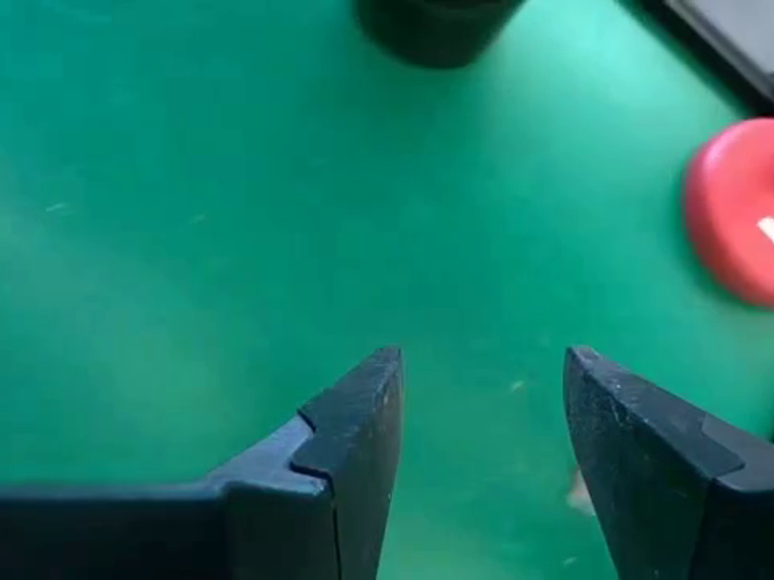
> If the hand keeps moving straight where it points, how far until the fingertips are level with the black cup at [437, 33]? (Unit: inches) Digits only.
10.3
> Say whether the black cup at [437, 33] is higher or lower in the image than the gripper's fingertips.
higher
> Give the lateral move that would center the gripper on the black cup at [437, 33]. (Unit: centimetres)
1.7 to the left
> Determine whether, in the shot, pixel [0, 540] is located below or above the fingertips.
below
